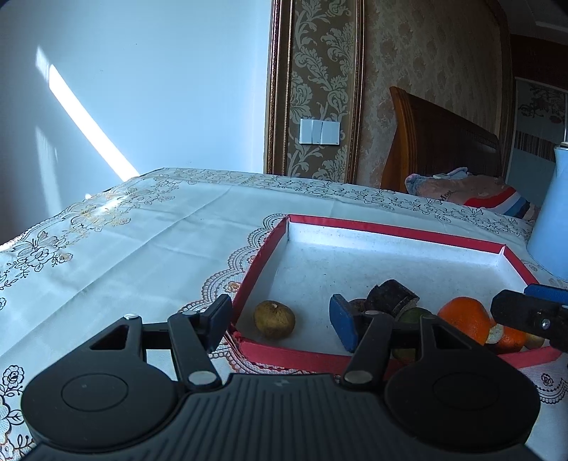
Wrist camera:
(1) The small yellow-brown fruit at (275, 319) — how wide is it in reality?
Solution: Approx. 2.9cm
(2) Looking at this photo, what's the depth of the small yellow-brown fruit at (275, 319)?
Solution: Approx. 18.0cm
